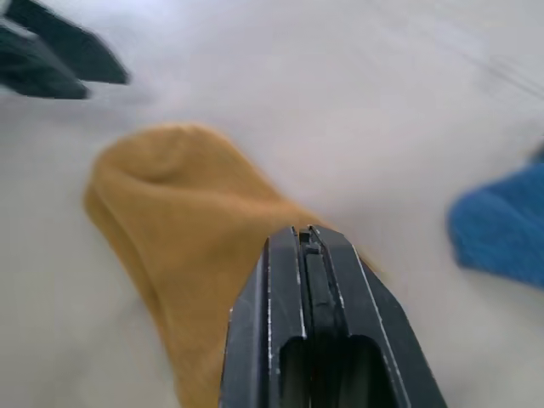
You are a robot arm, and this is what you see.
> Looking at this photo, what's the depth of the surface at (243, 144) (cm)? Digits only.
19.8
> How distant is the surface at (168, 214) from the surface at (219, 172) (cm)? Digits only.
4.0
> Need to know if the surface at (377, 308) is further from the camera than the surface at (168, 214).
Nope
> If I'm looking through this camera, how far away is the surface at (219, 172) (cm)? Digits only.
17.7
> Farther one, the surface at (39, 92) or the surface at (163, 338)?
surface at (39, 92)
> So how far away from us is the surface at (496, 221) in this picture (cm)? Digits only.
16.1
